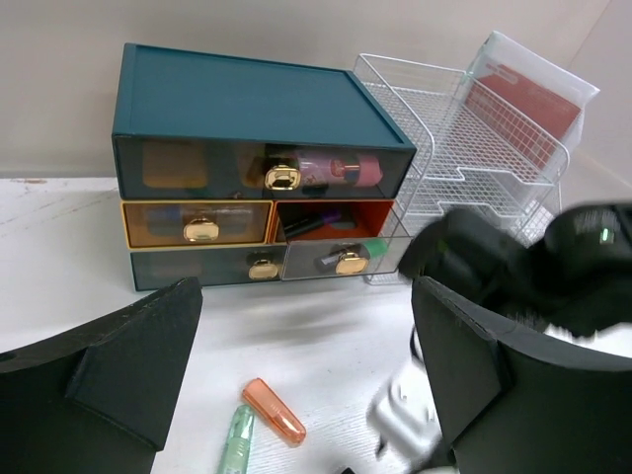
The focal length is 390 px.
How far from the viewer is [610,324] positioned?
235 mm

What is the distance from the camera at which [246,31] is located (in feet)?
1.96

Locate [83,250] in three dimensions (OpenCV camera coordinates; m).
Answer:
(-0.324, 0.011, 0.527)

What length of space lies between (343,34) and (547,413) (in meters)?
0.70

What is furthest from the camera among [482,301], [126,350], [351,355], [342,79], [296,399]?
[342,79]

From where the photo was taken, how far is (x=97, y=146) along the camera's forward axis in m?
0.65

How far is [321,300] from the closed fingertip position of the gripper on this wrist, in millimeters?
416

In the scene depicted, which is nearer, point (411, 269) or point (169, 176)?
point (411, 269)

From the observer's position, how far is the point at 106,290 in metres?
0.49

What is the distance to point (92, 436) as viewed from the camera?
0.08m

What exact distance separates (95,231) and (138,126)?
26.4 centimetres

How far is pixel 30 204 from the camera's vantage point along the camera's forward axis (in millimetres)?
565

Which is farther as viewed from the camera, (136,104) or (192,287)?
(136,104)

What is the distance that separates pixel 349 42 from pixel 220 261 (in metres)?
0.44

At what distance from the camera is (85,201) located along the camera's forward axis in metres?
0.59

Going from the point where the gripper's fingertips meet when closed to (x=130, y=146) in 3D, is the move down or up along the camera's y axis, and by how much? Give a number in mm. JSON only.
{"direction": "up", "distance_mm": 105}

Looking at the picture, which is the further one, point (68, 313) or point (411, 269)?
point (68, 313)

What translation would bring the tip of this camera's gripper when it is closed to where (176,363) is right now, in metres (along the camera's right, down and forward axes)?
(-0.040, 0.023, -0.025)

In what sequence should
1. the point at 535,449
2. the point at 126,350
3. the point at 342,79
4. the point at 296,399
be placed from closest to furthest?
the point at 535,449 → the point at 126,350 → the point at 296,399 → the point at 342,79

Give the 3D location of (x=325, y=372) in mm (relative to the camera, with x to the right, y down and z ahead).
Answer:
(8, 161, 477)

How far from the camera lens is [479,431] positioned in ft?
0.28

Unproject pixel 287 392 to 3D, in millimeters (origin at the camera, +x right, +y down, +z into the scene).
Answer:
(-36, 175, 449)

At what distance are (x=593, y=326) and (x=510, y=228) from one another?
401 mm

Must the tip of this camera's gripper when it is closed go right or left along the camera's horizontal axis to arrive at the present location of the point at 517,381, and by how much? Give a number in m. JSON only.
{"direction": "right", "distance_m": 0.042}

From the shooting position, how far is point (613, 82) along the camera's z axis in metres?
0.77

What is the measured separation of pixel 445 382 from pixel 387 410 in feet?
0.44

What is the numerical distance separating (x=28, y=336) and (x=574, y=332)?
0.52 metres
